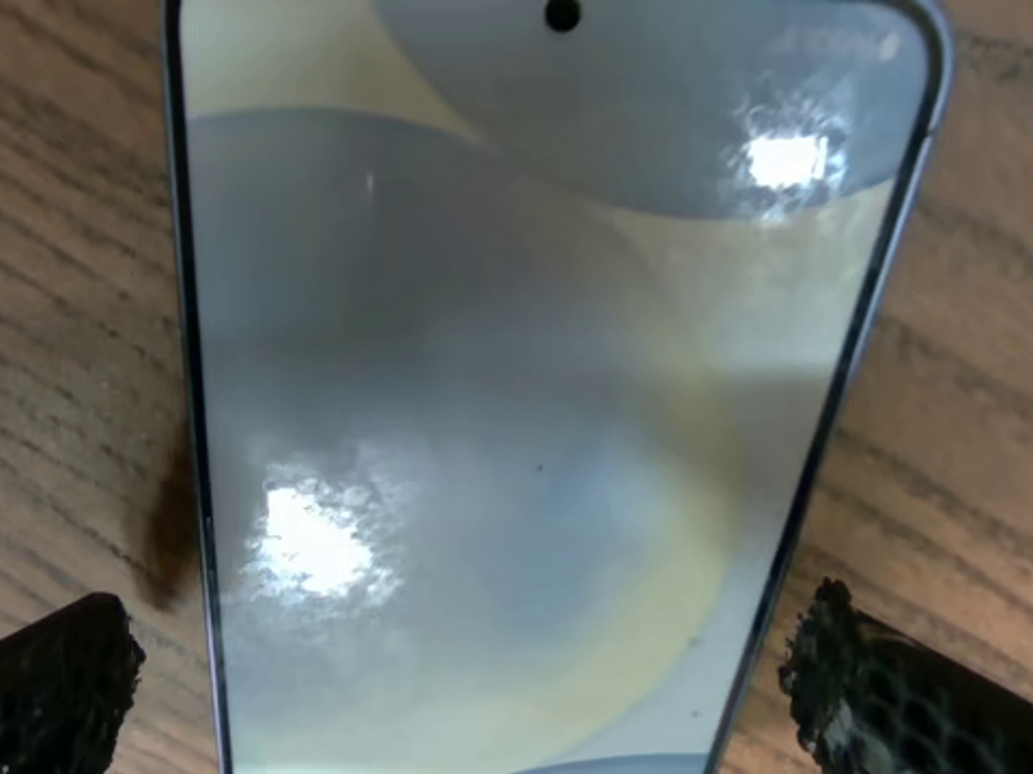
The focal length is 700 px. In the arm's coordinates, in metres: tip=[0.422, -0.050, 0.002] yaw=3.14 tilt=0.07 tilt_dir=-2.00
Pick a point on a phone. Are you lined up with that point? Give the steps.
Phone: pixel (543, 207)
Going straight down, the gripper lands at: (468, 635)
Gap right in the image ~ 0.007 m
Gap up in the image ~ 0.057 m
Image right, in the arm's axes = (cos(yaw), sin(yaw)) = (cos(3.14), sin(3.14)) = (-1.000, 0.002)
Image up, in the arm's axes = (-sin(yaw), cos(yaw)) = (-0.002, -1.000)
Move = gap right * image right + gap up * image up = 0.007 * (-1.000, 0.002) + 0.057 * (-0.002, -1.000) = (-0.007, -0.057) m
Goal = tip + move = (0.422, -0.050) + (-0.007, -0.057) = (0.415, -0.107) m
Length of the move = sqrt((-0.007)**2 + (-0.057)**2) = 0.057 m
Lined up (within 0.02 m)? 0.057 >= 0.02, so no
